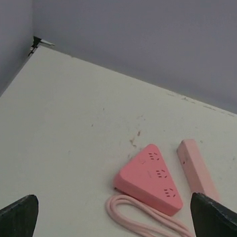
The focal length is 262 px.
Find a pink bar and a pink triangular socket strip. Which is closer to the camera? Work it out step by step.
Pink bar: pixel (197, 169), depth ≈ 53.1 cm
Pink triangular socket strip: pixel (151, 180), depth ≈ 48.0 cm
Depths: 48.0 < 53.1
Closer to the camera: pink triangular socket strip
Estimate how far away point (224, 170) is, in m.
0.604
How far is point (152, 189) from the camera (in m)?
0.468
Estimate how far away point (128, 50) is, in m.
0.706
